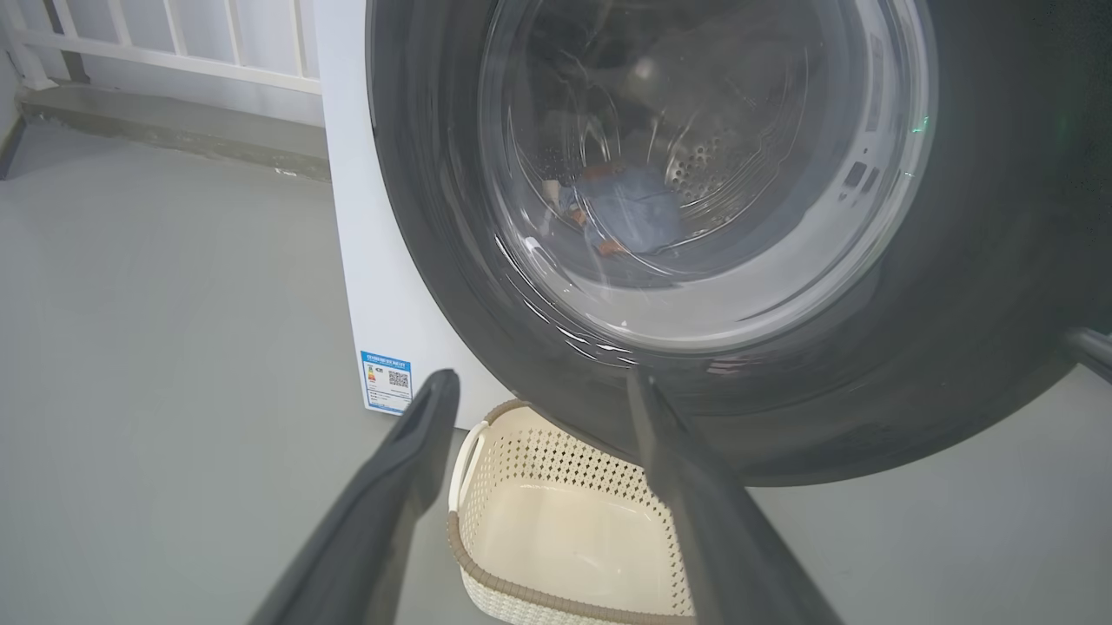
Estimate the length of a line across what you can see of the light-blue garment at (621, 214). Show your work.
Physical size ≈ 10.5 cm
Endpoints: (586, 225), (678, 199)
Size in pixels = √((678 - 586)² + (225 - 199)²) = 96 px
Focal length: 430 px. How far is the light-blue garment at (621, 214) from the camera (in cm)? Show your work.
Depth = focal length · physical size / size in pixels = 430 · 10.5 / 96 = 47.0 cm
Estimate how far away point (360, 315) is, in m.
0.504
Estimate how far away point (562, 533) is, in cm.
53.5
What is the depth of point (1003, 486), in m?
0.694
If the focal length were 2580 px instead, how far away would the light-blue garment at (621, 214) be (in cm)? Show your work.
Depth = focal length · physical size / size in pixels = 2580 · 10.5 / 96 = 282.2 cm
